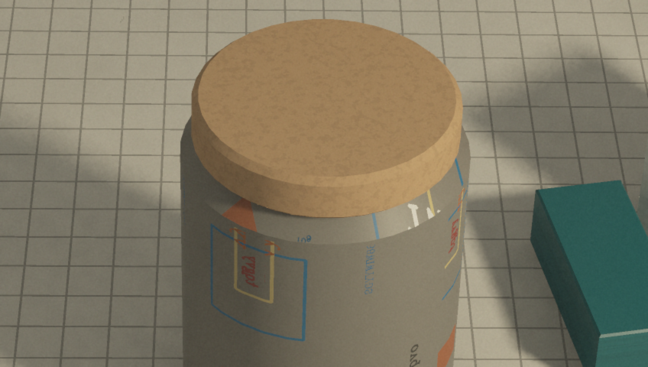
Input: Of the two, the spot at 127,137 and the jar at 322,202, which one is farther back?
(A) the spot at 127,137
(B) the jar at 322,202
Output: A
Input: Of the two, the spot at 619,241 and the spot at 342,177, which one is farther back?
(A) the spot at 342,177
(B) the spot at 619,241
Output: B
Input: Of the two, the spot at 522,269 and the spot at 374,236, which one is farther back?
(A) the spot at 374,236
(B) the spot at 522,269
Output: B
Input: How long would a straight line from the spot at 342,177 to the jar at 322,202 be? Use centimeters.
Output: 0.9 centimeters
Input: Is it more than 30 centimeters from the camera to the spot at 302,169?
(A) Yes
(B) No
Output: A
